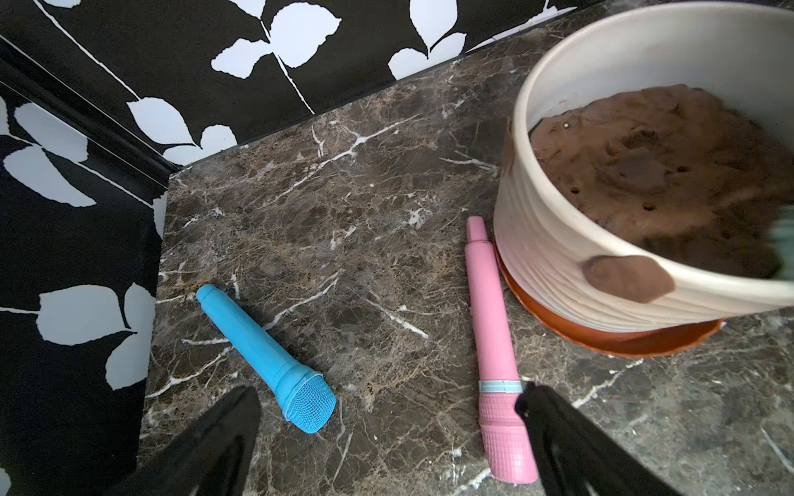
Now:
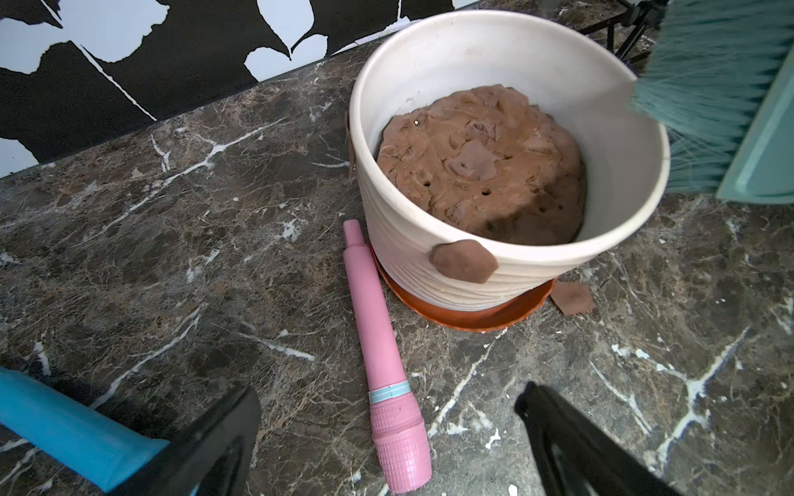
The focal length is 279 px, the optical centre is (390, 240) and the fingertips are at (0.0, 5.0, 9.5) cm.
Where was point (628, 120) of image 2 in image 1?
out of view
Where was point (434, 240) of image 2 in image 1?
[596, 250]
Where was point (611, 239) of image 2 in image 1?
out of view
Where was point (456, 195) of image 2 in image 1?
[610, 206]
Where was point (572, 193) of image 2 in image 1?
[775, 220]
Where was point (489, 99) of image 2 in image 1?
[665, 102]
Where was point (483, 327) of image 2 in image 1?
[612, 351]
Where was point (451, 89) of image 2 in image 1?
[614, 90]
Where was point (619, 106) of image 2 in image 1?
out of view
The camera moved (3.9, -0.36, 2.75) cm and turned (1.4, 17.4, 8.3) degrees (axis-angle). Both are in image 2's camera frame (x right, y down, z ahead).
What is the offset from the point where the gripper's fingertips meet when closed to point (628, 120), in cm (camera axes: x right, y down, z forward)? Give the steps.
Same point in image 1: out of view, so can't triangulate
Depth by eye ~ 19.5 cm
Right of the camera ~ 16.8 cm
Down from the camera ~ -7.8 cm
Offset = (right, down, depth) - fingertips = (16.8, -7.8, 19.5) - (0.0, 5.0, 9.5) = (16.8, -12.8, 10.0) cm
If I closed now, would that point be between the fingertips? no
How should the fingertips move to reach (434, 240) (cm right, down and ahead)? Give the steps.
Same point in image 1: (596, 250)
Lens distortion: small
With the camera's turn undone = (596, 250) rotated by (-1.4, -17.4, -8.3) degrees = (486, 235)
Disparity in x = 486 - 434 = 52 px
Pixels from centre = 486 - 390 = 96 px
Depth = (focal length * move right - pixels from centre * move ahead) / disparity = (279 * 3.9 - 96 * 2.75) / 52 = (1088.1 - 264) / 52 = 824.1 / 52 = 15.8 cm
Right of the camera = (x - centre x) * depth / focal length = (434 - 390) * 15.8 / 279 = 2.5 cm
Down from the camera = (y - centre y) * depth / focal length = (240 - 240) * 15.8 / 279 = 0.0 cm
Offset = (right, down, depth) - fingertips = (2.5, 0.0, 15.8) - (0.0, 5.0, 9.5) = (2.5, -5.0, 6.3) cm
If I closed now, would that point be between the fingertips? no
